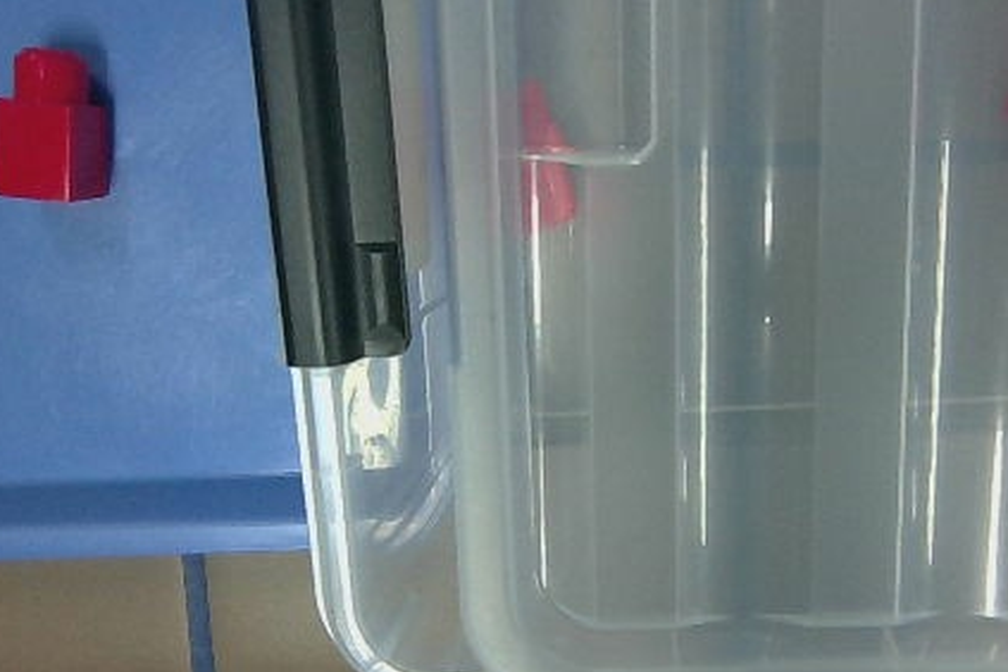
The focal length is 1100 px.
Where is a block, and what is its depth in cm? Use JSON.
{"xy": [51, 134], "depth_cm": 41.8}
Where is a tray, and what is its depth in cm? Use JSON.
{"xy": [46, 432], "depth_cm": 47.1}
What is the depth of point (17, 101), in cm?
41.8
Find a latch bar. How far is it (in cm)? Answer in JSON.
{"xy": [320, 75], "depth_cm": 27.5}
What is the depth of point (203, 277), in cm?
45.7
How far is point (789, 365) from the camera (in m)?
0.462
